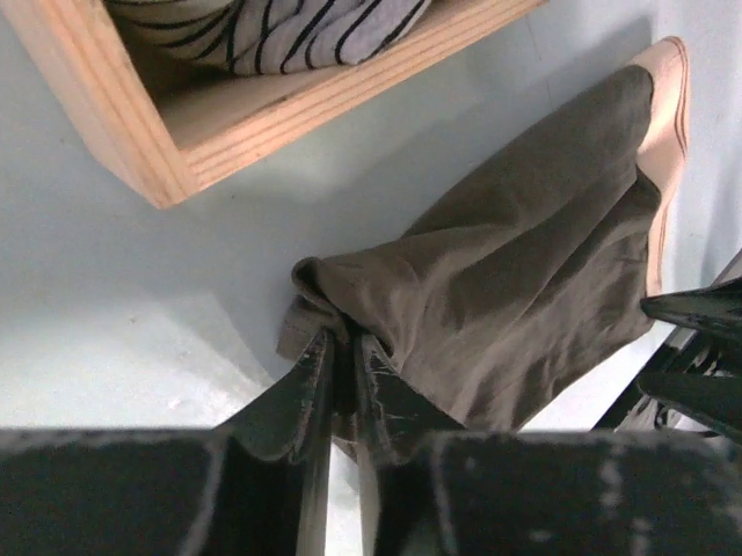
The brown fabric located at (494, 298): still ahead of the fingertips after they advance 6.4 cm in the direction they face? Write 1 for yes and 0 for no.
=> 0
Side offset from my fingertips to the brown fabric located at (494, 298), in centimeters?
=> right by 6.1 cm
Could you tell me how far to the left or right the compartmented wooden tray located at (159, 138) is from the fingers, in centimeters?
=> left by 2.6 cm
